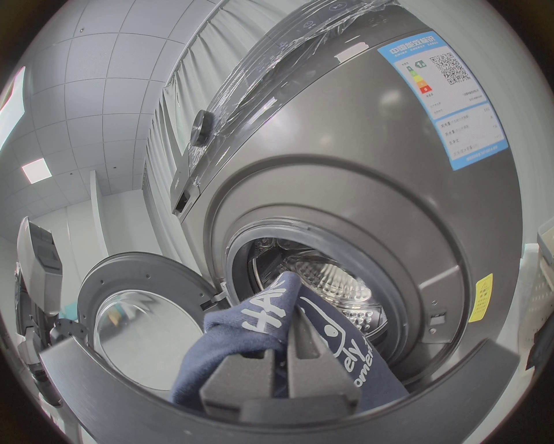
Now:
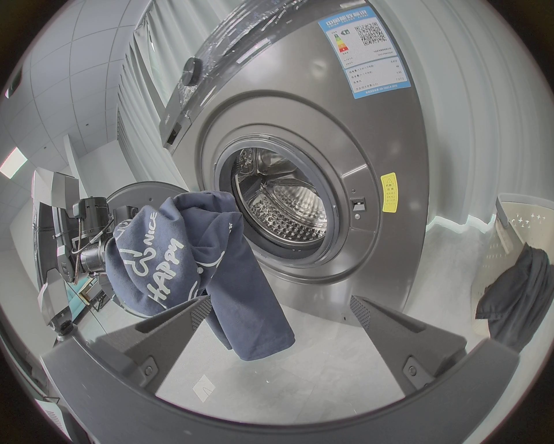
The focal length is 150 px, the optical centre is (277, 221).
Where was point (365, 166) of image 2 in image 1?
[456, 267]
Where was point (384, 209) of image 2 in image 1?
[471, 319]
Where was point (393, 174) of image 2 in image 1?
[490, 276]
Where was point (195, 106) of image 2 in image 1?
[205, 173]
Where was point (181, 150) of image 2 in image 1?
[189, 223]
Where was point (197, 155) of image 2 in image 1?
[207, 233]
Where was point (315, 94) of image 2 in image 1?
[390, 161]
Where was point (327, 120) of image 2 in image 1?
[409, 203]
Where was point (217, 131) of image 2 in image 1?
[231, 208]
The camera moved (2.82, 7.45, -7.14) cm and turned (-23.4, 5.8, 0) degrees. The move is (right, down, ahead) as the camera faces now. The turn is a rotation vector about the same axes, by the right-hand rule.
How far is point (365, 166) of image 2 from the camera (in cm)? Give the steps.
Same point in image 1: (456, 267)
Lens distortion: too large to triangulate
Estimated depth ≈ 16.4 cm
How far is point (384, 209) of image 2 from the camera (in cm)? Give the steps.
Same point in image 1: (471, 319)
Lens distortion: too large to triangulate
Estimated depth ≈ 17.7 cm
